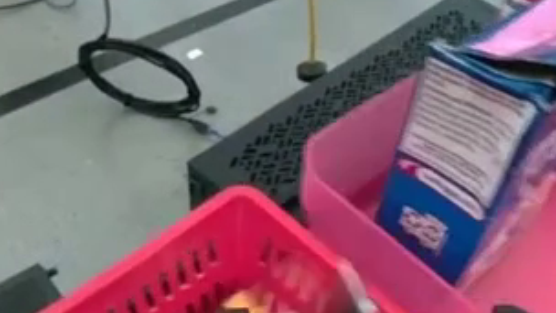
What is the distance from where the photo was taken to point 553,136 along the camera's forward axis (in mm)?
181

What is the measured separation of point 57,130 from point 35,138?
0.052 m

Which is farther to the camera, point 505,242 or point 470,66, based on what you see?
point 505,242

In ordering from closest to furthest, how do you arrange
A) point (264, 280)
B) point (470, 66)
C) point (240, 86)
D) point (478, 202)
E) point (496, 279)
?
point (470, 66), point (478, 202), point (264, 280), point (496, 279), point (240, 86)

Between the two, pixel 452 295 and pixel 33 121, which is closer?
pixel 452 295

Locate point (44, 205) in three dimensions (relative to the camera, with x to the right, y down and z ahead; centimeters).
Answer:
(-50.2, 10.9, 130.3)

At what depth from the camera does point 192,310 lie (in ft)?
0.733

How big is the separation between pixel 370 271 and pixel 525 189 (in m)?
0.060

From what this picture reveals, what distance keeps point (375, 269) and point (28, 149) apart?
1359mm

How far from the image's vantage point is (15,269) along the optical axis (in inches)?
46.72

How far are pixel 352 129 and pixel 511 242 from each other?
0.279 ft

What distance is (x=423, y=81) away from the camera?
0.182 metres

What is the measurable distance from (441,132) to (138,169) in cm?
126.4

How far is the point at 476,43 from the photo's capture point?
0.595 ft

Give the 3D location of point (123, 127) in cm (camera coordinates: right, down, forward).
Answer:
(-37.5, -6.7, 148.8)

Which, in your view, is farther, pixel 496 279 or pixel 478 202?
pixel 496 279

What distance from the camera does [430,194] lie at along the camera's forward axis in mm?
205

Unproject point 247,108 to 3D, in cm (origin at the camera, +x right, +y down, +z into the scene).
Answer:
(-7.6, -11.9, 157.1)

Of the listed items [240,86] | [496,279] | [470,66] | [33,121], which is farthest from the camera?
[240,86]

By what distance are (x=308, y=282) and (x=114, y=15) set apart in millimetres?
1736

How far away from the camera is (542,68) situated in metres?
0.161

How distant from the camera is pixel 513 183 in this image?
18.2cm

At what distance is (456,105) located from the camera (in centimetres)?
17.9
